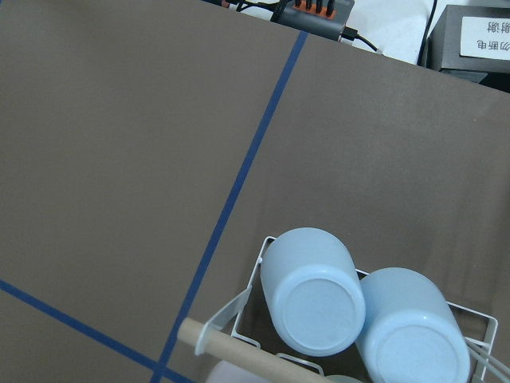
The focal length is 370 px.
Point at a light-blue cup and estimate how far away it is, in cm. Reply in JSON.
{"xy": [311, 282], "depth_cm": 22.2}
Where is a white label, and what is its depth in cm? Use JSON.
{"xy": [484, 35], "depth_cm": 42.0}
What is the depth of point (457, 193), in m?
0.368
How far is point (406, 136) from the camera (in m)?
0.383
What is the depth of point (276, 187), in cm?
39.6
